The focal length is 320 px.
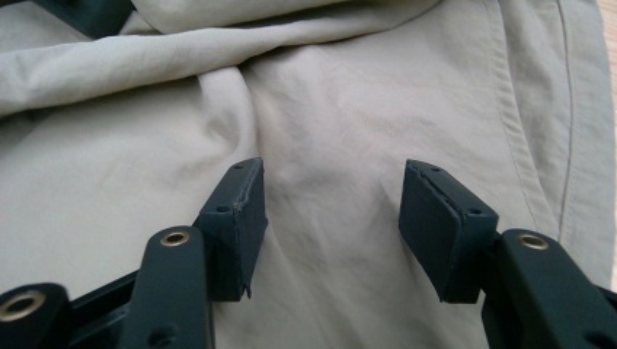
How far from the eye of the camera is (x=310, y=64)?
126 mm

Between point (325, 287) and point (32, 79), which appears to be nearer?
point (325, 287)

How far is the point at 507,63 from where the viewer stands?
0.171 meters

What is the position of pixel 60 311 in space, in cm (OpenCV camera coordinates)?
(-4.0, 2.2, 5.1)

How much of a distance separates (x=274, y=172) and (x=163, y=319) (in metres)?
0.064

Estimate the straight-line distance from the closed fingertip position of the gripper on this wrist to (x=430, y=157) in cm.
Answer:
4.1

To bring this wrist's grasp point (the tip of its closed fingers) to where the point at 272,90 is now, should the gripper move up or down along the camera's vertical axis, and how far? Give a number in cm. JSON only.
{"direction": "up", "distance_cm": 3.9}

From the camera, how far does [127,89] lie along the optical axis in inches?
4.87

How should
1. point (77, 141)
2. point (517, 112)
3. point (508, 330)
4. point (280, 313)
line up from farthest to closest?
1. point (517, 112)
2. point (77, 141)
3. point (280, 313)
4. point (508, 330)

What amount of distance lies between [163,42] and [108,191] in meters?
0.057

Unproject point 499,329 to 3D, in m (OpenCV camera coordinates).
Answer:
(0.039, 0.031, 0.063)

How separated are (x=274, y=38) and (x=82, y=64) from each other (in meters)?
0.071

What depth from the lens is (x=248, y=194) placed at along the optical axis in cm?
7.5

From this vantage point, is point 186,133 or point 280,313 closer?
point 280,313

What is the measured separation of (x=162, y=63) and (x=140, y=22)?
0.044 metres

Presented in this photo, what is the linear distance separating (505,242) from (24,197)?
0.455 ft

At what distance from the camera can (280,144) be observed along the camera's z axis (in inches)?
4.30

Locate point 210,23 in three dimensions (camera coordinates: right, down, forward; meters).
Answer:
(-0.044, -0.068, 0.142)

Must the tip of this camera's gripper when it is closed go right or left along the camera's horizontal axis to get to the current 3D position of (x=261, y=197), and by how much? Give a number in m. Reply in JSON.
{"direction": "left", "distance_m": 0.022}

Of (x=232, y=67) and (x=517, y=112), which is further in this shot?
(x=517, y=112)

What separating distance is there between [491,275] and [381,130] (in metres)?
0.065

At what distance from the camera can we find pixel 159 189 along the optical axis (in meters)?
0.104

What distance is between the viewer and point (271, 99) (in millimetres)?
122

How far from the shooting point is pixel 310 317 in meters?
0.089

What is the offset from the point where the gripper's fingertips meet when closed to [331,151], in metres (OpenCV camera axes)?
(-0.001, -0.014, -0.008)

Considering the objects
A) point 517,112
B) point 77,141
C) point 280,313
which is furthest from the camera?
point 517,112

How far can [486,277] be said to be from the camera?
6.4cm
